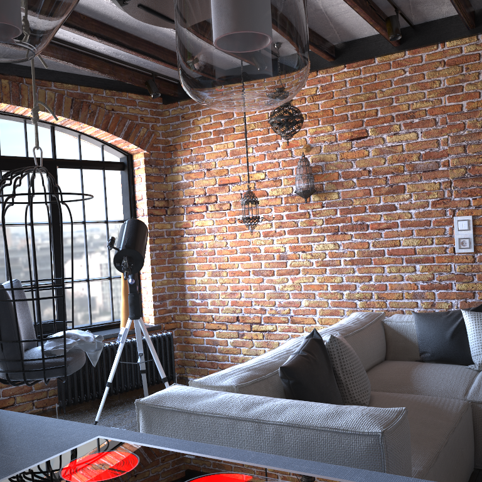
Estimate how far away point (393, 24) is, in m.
3.627
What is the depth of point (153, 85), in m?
4.684
